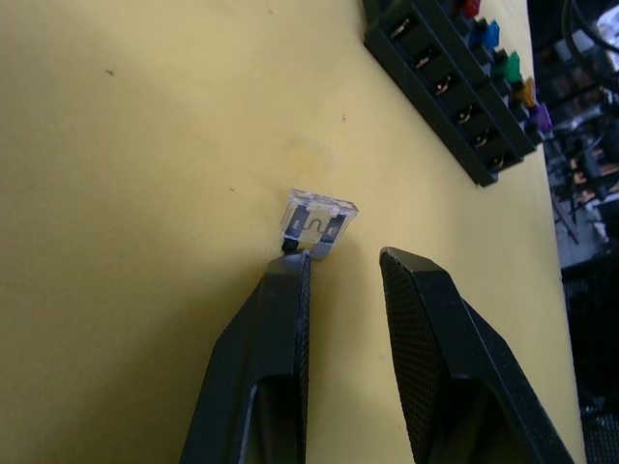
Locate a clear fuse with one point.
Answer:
(317, 217)

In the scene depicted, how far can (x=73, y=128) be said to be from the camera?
0.075 m

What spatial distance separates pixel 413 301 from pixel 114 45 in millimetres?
86

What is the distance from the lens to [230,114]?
0.101 m

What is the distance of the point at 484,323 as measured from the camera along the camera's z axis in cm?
6.6

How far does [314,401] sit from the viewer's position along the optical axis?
0.087 m

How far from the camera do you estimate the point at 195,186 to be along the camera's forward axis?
89mm

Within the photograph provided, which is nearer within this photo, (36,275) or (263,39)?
(36,275)

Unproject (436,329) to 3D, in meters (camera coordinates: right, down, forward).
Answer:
(0.022, 0.017, 0.063)

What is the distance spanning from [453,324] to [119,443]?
0.201 feet

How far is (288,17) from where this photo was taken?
0.425 feet

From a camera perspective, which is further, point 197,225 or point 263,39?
point 263,39

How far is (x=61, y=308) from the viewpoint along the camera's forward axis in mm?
66

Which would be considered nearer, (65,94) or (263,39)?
(65,94)

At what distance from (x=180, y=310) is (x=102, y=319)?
0.57 inches

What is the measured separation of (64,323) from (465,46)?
16.6cm

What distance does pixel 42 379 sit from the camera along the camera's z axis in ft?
0.204

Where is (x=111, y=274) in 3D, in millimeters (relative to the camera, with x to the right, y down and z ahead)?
(-37, 9, 72)
